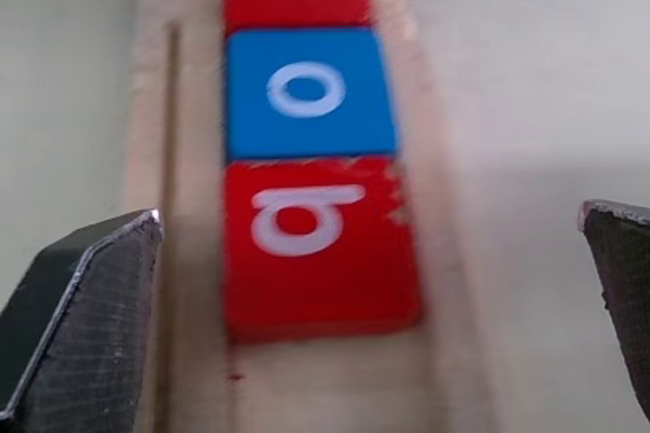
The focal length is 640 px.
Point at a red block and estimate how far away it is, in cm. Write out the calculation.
Position in the image: (318, 234)
Opposite edges: (226, 252), (412, 245)
Apparent size = sqrt((412 - 226)**2 + (252 - 245)**2) = 186 px
Actual size ~ 3.1 cm
Distance = focal length * actual size / apparent size = 640 * 3.1 / 186 = 10.7 cm
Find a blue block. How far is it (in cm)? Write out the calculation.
Position in the image: (307, 87)
Opposite edges: (226, 96), (386, 90)
Apparent size = sqrt((386 - 226)**2 + (96 - 90)**2) = 160 px
Actual size ~ 3.2 cm
Distance = focal length * actual size / apparent size = 640 * 3.2 / 160 = 12.8 cm
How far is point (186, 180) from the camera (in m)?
0.12
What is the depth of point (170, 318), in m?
0.11
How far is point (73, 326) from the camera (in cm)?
6.7
